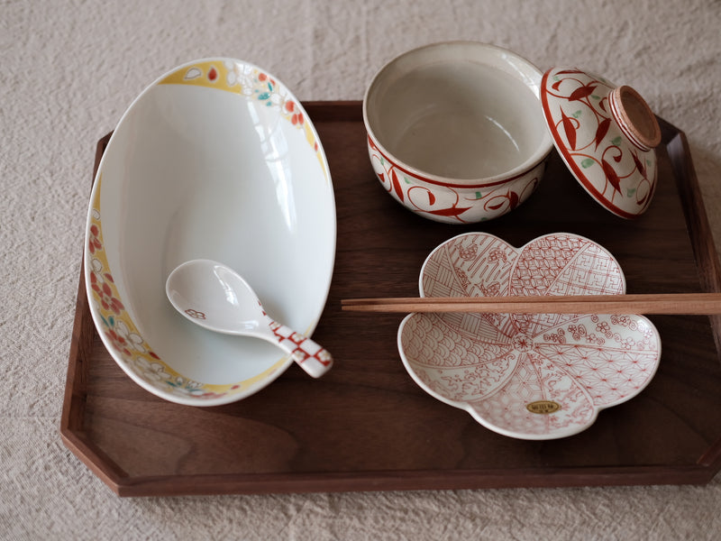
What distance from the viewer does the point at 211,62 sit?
67cm

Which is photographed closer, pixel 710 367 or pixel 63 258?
pixel 710 367

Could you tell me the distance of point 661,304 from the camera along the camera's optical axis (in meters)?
0.56

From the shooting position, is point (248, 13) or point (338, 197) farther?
point (248, 13)

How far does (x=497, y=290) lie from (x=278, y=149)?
25 cm

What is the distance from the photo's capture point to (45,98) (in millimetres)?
863

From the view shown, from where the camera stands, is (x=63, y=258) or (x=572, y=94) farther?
(x=63, y=258)

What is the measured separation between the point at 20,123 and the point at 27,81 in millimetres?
74

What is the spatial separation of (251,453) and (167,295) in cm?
15

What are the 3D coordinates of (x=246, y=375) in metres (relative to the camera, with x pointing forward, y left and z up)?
(0.54, 0.09, -0.08)

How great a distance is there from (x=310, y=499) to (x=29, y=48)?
697 millimetres

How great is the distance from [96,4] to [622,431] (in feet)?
2.79

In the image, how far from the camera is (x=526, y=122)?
675mm

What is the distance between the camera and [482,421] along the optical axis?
0.51m

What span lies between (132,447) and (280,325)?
0.15 m

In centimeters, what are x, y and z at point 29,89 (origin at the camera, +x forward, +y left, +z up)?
(87, 41, 22)

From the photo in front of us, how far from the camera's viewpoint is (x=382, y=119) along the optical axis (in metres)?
0.65

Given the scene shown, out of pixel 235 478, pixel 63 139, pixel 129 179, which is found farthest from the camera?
pixel 63 139

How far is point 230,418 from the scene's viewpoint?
1.80 ft

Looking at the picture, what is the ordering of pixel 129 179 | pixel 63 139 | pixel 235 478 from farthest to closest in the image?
pixel 63 139, pixel 129 179, pixel 235 478

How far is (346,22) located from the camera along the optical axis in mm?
943

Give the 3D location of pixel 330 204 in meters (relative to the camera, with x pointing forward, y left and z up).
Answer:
(0.60, 0.03, 0.06)

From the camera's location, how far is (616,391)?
0.54 meters
